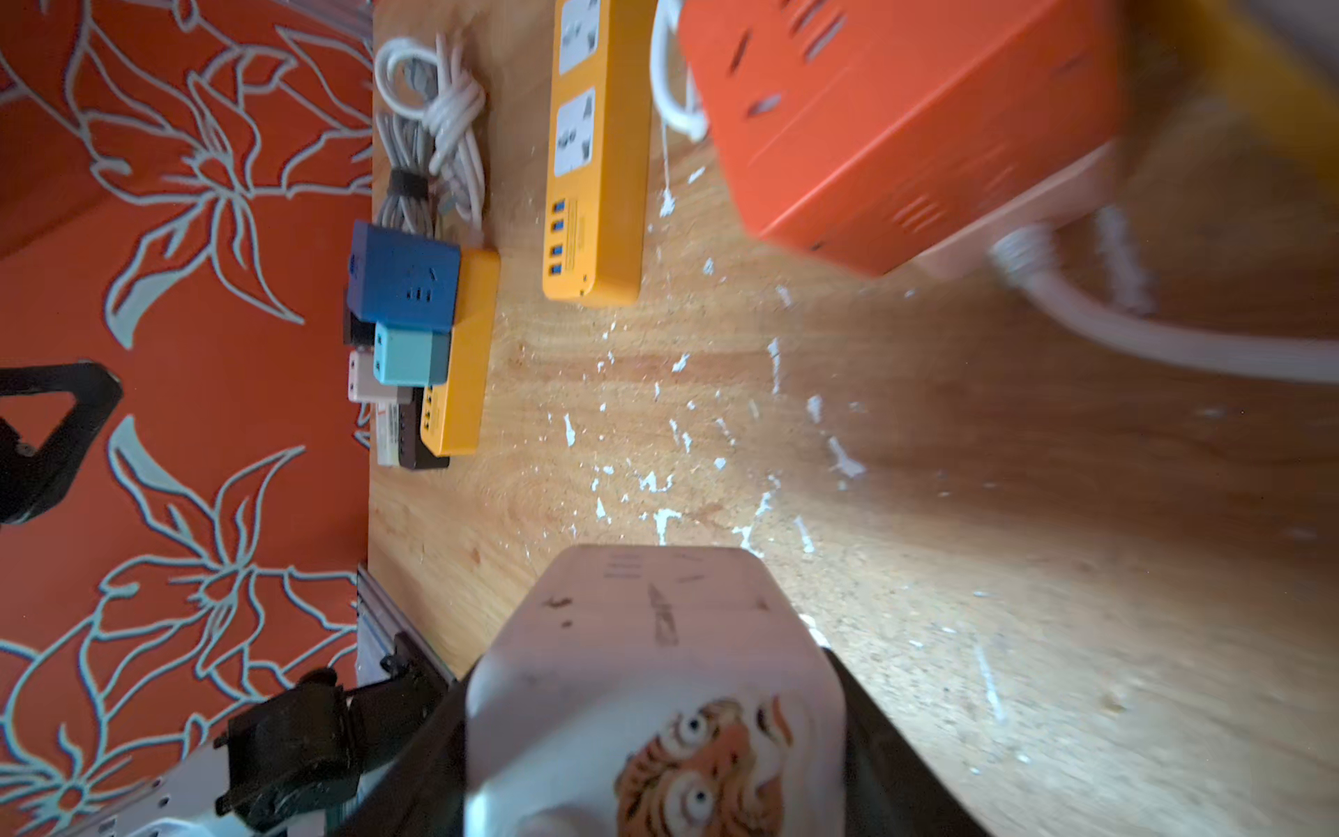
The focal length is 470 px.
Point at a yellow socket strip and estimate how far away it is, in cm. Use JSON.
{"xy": [602, 30], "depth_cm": 22.7}
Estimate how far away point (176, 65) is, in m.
0.54
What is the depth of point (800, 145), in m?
0.09
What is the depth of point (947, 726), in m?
0.15
